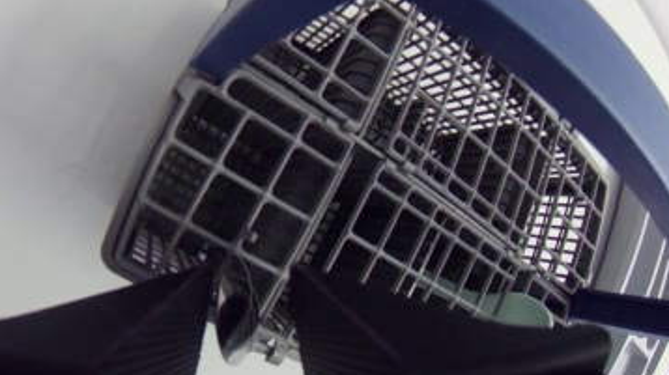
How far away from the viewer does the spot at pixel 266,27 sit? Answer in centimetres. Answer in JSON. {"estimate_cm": 7.9}
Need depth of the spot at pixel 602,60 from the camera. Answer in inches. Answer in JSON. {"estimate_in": 2.1}
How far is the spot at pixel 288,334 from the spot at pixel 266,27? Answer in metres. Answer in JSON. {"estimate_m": 0.096}
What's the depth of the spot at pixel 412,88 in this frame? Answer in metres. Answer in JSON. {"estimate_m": 0.156}
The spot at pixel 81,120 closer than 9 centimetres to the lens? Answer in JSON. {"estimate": false}
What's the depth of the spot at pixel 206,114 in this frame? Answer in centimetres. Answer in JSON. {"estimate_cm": 12.4}
